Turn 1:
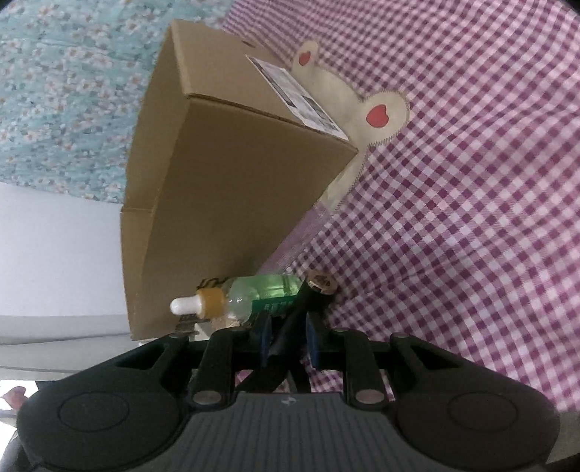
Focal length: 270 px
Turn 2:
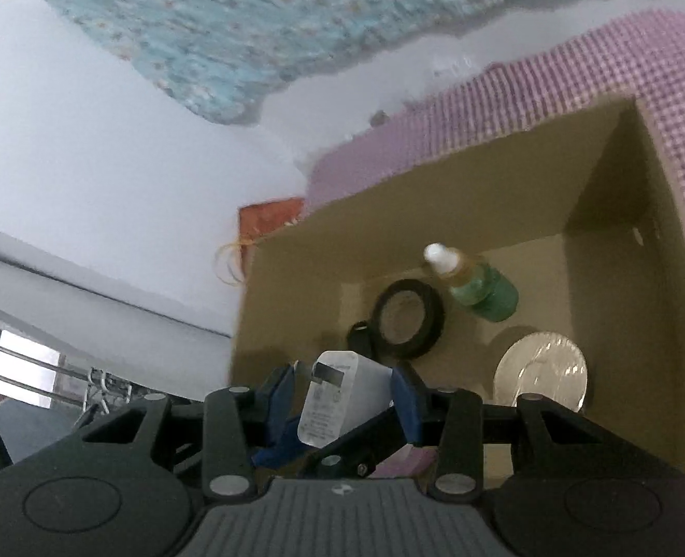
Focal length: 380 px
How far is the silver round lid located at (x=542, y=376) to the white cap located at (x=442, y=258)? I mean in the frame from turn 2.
89 mm.

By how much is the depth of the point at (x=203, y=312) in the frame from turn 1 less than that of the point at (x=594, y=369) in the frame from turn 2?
39 mm.

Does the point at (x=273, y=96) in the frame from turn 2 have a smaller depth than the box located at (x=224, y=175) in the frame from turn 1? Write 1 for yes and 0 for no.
0

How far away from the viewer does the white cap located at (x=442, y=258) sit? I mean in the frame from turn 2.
208 mm.

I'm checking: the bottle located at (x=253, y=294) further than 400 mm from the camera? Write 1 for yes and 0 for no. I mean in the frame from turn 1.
0

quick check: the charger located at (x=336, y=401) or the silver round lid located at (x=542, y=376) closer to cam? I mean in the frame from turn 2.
The charger.

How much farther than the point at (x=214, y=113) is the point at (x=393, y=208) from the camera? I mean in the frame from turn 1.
38 mm.

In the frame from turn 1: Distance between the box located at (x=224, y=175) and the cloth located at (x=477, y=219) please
129 mm.

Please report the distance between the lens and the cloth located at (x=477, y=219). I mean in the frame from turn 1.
110 mm.

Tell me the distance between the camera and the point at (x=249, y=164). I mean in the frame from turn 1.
143 mm.

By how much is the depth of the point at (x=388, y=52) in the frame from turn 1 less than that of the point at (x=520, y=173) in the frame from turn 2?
58 mm.

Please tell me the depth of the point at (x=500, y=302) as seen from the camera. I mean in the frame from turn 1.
97 mm.

